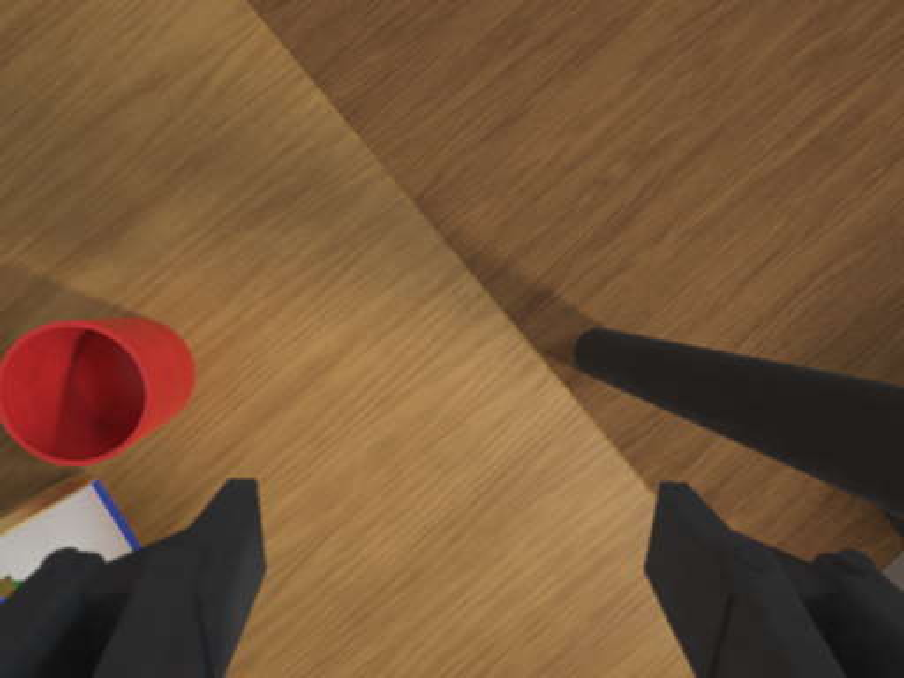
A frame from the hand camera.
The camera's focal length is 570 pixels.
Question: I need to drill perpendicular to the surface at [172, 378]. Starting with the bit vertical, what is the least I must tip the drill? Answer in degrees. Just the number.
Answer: 89

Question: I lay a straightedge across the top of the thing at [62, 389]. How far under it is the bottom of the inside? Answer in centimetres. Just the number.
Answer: 4.5

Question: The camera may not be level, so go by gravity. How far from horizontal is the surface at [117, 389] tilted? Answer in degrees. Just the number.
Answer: 0

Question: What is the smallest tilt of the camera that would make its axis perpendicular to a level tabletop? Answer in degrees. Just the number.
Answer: 8

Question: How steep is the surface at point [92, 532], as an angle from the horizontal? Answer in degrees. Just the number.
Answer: 77

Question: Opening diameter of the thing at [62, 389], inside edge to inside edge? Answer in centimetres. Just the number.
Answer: 4.7

